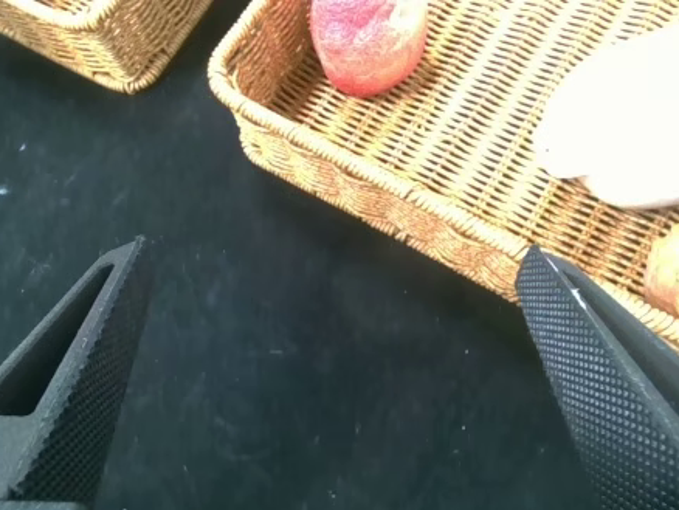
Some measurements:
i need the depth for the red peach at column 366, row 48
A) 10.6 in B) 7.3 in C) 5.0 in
A)
